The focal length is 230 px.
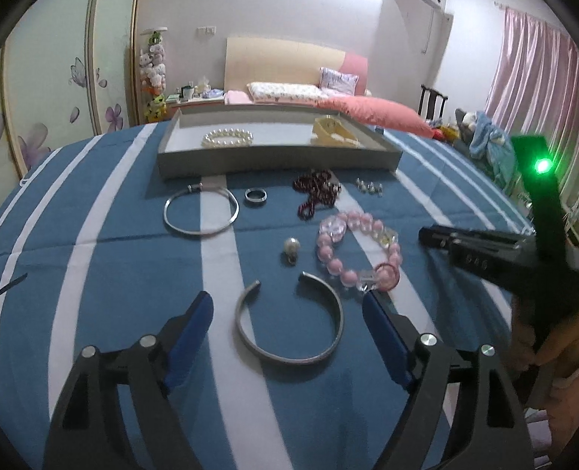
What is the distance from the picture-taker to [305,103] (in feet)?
5.543

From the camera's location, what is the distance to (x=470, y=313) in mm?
153

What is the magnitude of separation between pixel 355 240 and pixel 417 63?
328.8 centimetres

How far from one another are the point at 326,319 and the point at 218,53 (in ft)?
7.621

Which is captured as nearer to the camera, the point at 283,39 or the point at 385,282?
the point at 385,282

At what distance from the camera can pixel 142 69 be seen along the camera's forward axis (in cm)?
126.2

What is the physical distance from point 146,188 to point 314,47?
2344 mm

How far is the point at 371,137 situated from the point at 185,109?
1.106ft

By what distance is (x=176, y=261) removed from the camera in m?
0.157

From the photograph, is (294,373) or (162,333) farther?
(294,373)

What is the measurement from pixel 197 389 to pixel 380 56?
300.7cm

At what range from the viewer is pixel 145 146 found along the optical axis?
0.289m

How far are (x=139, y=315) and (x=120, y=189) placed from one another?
0.167 meters

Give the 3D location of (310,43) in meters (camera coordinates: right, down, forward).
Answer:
(0.206, -1.859, 1.657)

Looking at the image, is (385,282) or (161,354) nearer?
(161,354)

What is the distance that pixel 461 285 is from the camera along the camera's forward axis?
17.5 centimetres

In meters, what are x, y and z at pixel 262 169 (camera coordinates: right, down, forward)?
(-0.031, -0.076, 0.258)

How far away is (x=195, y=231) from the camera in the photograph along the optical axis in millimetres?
181

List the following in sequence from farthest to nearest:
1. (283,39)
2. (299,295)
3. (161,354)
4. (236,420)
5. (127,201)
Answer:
1. (283,39)
2. (127,201)
3. (299,295)
4. (236,420)
5. (161,354)

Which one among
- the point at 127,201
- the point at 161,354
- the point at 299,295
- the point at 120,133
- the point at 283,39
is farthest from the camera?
the point at 283,39

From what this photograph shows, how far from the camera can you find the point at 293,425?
0.300ft

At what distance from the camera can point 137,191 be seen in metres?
0.210

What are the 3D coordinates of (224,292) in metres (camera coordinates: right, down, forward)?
(-0.043, 0.038, 0.146)
